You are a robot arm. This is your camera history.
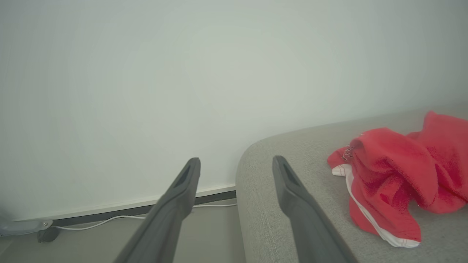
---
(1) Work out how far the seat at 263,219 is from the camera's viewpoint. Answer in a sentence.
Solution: It's roughly 27.1 centimetres from the lens.
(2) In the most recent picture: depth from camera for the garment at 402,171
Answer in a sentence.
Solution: The camera is 16.6 centimetres from the garment at 402,171.
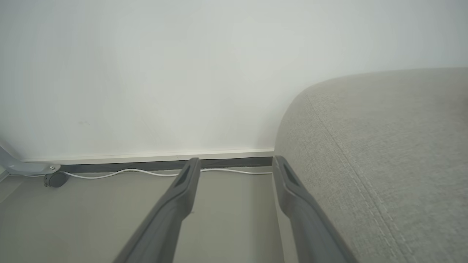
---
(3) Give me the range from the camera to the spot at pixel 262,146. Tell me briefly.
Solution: Close to 58.7 centimetres.
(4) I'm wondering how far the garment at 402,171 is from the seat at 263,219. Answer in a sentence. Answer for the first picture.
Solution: It comes to 17.8 centimetres.
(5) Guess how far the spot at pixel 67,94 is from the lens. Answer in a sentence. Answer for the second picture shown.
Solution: I'd estimate 48.7 centimetres.
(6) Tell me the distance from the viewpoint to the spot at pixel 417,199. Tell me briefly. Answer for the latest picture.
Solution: Looks like 11.2 centimetres.
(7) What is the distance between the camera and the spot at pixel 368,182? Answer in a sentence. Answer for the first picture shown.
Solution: It's about 20.2 centimetres away.
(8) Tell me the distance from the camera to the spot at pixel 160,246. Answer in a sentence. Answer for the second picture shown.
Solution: Its depth is about 6.2 centimetres.
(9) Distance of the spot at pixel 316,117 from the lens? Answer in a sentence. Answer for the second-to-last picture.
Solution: The camera is 59.0 centimetres from the spot at pixel 316,117.
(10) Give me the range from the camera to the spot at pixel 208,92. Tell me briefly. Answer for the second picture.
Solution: Approximately 47.1 centimetres.
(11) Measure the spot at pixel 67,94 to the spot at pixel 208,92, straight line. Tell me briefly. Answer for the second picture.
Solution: About 39.3 centimetres, straight-line.
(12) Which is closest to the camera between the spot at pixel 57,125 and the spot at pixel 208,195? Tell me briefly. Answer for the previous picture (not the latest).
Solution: The spot at pixel 57,125.
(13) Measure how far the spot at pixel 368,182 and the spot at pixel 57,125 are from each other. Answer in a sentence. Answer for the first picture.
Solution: That's roughly 74.2 centimetres.
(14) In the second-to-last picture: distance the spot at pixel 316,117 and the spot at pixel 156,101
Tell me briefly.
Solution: Straight line: 49.7 centimetres.
